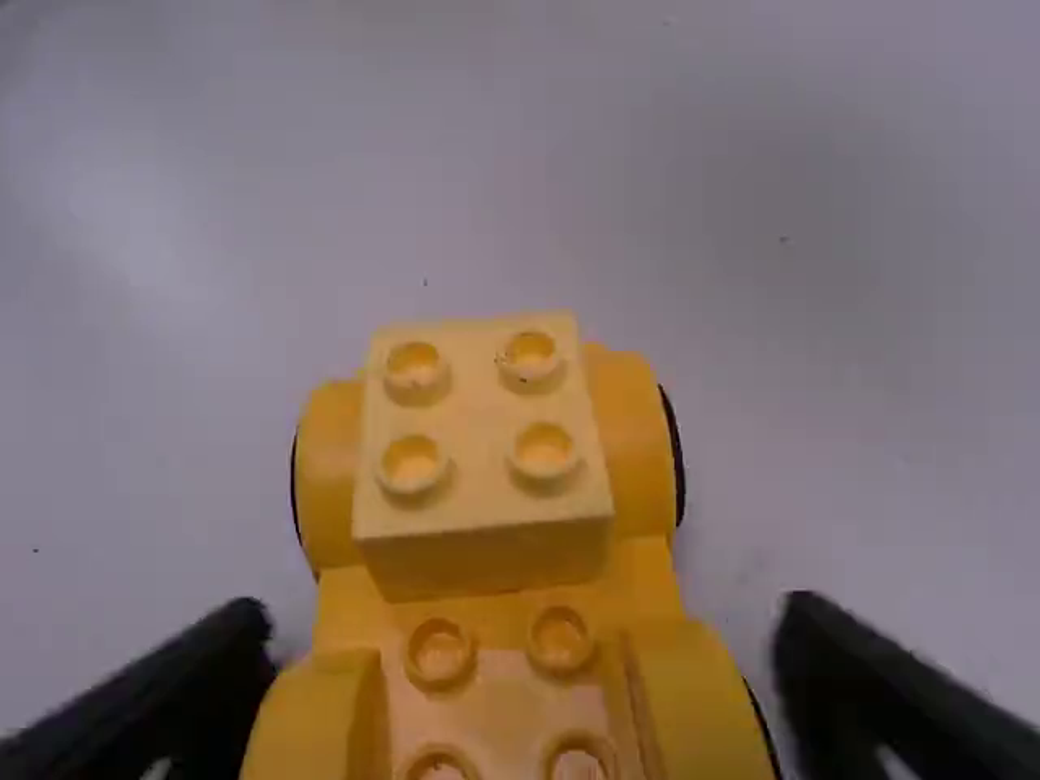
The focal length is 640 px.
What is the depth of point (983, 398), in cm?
13.2
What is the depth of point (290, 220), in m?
0.19
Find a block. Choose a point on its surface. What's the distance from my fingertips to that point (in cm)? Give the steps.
Where the fingertips would meet: at (526, 631), depth ≈ 9.5 cm
Block: at (481, 491), depth ≈ 7.7 cm
Forward = object depth - fingertip depth = 7.7 - 9.5 = -1.8 cm
Right of the fingertips ≈ -0.6 cm
Down from the fingertips ≈ -2.3 cm
Total distance = √(forward² + right² + down²) = √((-1.8)² + (-0.6)² + (-2.3)²) = 3.0 cm
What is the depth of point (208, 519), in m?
0.12
